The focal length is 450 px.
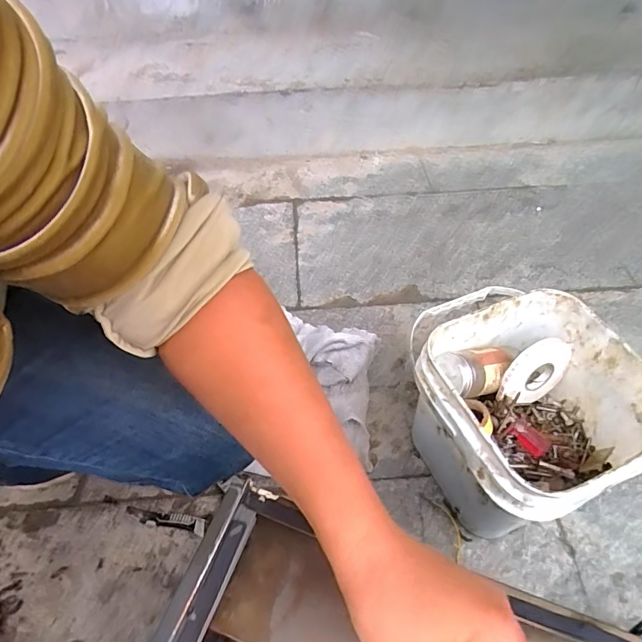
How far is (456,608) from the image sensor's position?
0.204 m

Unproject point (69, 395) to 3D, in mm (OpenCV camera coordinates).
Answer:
(-195, 58, 347)

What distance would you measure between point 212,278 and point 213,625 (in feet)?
0.719

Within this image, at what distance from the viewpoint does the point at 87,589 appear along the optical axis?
1.691 ft

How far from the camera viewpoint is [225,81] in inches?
40.00

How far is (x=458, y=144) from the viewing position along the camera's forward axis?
1115 mm

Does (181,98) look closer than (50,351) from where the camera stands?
No

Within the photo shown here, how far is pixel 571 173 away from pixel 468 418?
88.5cm

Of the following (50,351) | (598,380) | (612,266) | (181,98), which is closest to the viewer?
(50,351)

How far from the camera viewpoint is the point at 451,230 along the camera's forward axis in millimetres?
917

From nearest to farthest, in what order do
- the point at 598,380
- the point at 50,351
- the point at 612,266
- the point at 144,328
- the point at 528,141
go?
the point at 144,328
the point at 50,351
the point at 598,380
the point at 612,266
the point at 528,141

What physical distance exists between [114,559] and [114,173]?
49.4 cm

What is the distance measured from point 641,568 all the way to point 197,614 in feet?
1.784

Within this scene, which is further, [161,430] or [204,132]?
[204,132]

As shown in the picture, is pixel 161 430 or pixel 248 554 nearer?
pixel 248 554

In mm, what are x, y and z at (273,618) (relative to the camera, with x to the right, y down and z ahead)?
(-30, 190, 287)

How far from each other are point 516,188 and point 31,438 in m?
1.045

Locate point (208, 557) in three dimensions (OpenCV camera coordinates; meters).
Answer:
(-0.069, 0.144, 0.274)

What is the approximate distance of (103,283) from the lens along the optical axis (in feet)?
0.806

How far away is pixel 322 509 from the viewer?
0.235 meters

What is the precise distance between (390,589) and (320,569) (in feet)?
0.340

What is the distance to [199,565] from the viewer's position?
0.273 meters

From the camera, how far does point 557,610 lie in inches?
10.34
